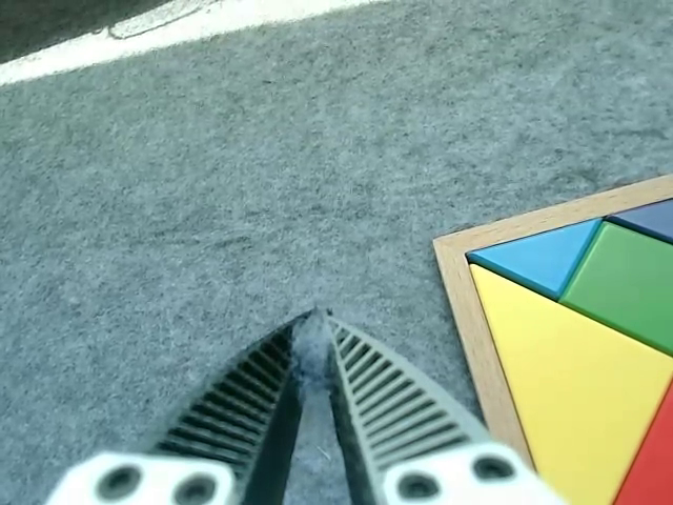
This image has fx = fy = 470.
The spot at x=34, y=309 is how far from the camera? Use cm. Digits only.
23.8
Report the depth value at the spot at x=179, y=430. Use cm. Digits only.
9.0
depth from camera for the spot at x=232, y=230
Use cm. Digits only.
22.3
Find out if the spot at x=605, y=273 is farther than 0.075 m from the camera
yes
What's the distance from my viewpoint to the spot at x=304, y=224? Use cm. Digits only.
21.2
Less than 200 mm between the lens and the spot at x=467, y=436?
yes
